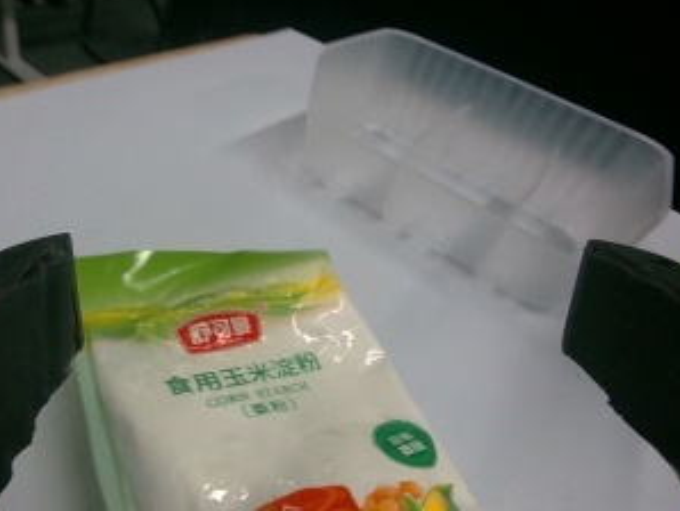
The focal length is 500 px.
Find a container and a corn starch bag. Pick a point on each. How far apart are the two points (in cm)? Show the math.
Container: at (498, 174), depth ≈ 41.8 cm
Corn starch bag: at (254, 414), depth ≈ 19.1 cm
Offset across the image ≈ 23.1 cm
Depth offset = 41.8 − 19.1 = 22.7 cm
Straight-line distance = √(offset across the image² + depth offset²) = √(23.1² + 22.7²) = 32.4 cm
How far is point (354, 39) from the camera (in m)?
0.379
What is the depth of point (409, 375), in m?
0.262
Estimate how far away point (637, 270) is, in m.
0.074
